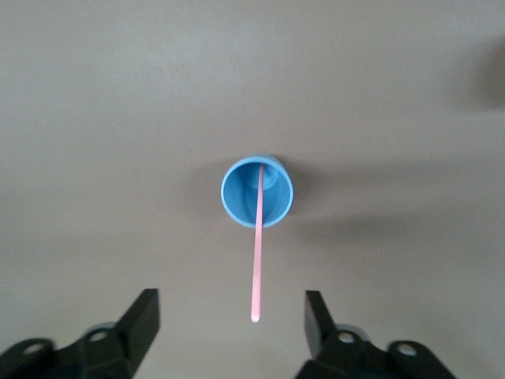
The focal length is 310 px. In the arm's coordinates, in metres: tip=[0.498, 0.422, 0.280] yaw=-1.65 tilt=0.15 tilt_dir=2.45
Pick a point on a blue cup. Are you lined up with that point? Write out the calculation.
Blue cup: pixel (239, 187)
Where the gripper would land: (256, 208)
Error right in the image ≈ -0.029 m
Error up in the image ≈ 0.003 m
Image right, in the arm's axes = (cos(yaw), sin(yaw)) = (cos(-1.65), sin(-1.65)) = (-0.079, -0.997)
Image up, in the arm's axes = (-sin(yaw), cos(yaw)) = (0.997, -0.079)
Move = error right * image right + error up * image up = -0.029 * (-0.079, -0.997) + 0.003 * (0.997, -0.079) = (0.005, 0.029) m
New position = tip + move = (0.498, 0.422) + (0.005, 0.029) = (0.503, 0.451) m
Distance to move = sqrt(0.005^2 + 0.029^2) = 0.029 m
Lined up (within 0.02 m)? 0.029 >= 0.02, so no
